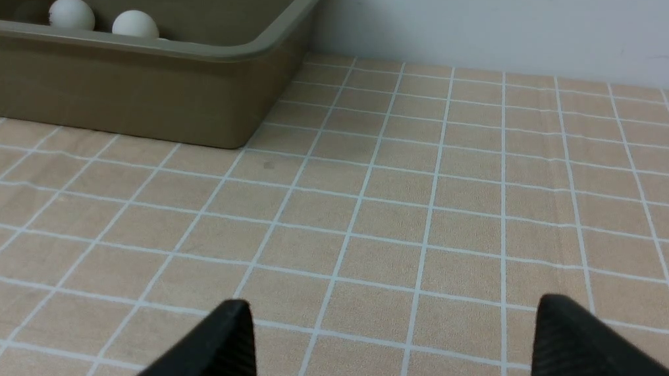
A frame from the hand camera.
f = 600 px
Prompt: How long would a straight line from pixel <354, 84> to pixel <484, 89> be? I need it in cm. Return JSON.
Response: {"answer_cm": 12.1}

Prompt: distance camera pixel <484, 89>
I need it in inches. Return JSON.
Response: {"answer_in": 21.5}

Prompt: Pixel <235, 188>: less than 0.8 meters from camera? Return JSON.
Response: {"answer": true}

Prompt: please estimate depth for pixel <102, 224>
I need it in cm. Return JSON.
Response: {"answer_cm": 38.0}

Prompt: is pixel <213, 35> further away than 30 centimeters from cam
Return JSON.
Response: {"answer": true}

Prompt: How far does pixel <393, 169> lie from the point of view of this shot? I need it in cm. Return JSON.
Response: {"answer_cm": 43.4}

